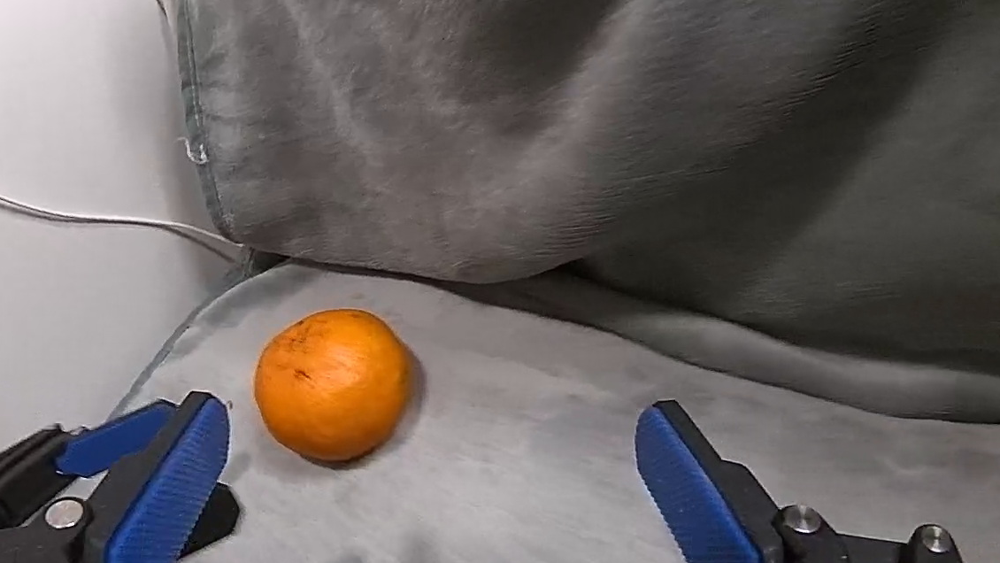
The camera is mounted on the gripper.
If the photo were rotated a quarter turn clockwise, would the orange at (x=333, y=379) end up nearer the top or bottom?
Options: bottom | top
top
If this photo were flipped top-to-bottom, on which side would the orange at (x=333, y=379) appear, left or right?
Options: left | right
left
